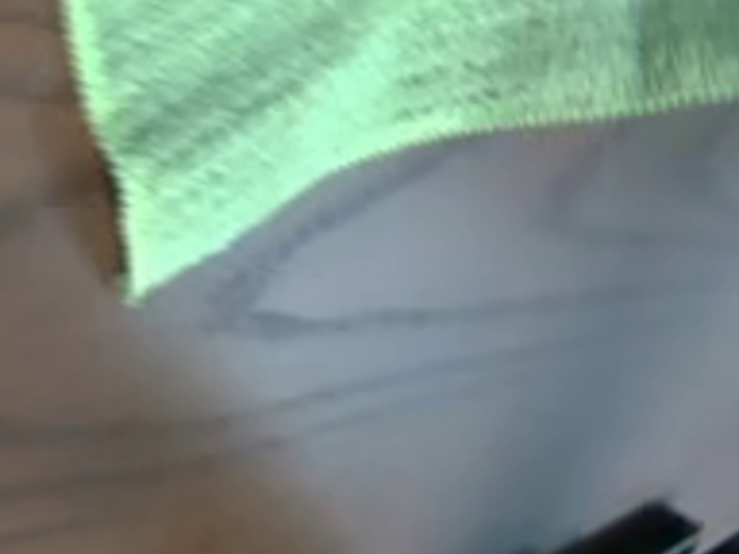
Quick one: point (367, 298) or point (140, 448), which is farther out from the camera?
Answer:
Point (367, 298).
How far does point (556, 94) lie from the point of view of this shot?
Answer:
~324 mm.
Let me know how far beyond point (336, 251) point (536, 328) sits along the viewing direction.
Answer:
~111 mm.
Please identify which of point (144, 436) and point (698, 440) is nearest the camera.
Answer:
Point (144, 436).
